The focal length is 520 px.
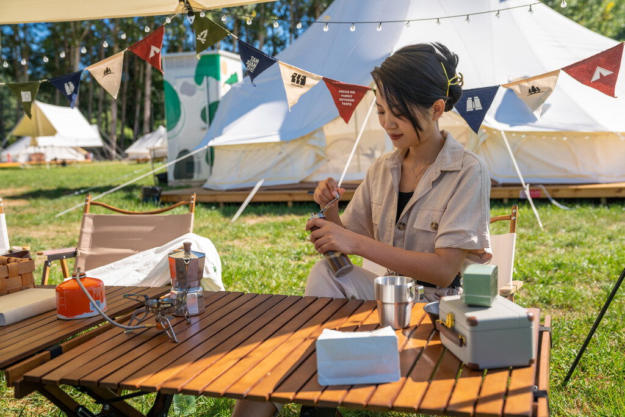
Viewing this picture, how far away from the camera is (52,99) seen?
1358 inches

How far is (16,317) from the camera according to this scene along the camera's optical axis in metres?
1.68

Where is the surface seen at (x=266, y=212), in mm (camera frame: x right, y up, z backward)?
(-648, -60, -7375)

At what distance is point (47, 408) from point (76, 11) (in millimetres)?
2672

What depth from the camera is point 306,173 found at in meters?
8.03

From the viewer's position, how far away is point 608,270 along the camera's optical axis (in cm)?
412

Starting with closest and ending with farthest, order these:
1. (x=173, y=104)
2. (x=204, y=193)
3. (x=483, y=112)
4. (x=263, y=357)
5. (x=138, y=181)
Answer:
(x=263, y=357), (x=483, y=112), (x=204, y=193), (x=173, y=104), (x=138, y=181)

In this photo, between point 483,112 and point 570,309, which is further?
point 483,112

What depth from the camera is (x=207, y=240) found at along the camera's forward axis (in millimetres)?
3275

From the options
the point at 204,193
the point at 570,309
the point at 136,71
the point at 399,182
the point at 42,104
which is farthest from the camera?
the point at 136,71

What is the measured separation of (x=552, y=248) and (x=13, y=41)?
104 feet

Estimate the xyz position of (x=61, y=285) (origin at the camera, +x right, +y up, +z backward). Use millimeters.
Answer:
(-800, -246, -1675)

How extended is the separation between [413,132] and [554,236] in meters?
4.01

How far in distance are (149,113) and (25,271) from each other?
31.1 m

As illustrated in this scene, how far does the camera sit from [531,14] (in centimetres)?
796

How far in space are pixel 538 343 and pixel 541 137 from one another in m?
6.66

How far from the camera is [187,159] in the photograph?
34.7ft

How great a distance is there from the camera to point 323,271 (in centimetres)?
190

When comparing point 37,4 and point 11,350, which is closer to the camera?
point 11,350

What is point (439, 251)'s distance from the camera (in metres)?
1.81

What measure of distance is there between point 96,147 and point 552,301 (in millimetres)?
29852

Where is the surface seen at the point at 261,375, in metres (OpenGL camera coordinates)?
(-0.12, -0.39, -1.23)

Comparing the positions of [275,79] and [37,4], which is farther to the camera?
[275,79]
